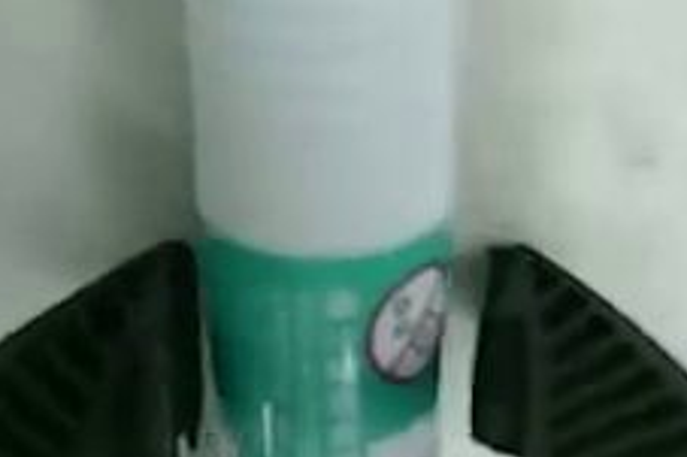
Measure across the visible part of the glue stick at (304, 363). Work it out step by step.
True span ≈ 2.1 cm
Opposite edges: (213, 363), (437, 363)
Span in the image = 437 - 213 = 224 px
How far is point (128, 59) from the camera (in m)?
0.133
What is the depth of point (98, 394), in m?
0.108
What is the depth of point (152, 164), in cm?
13.8
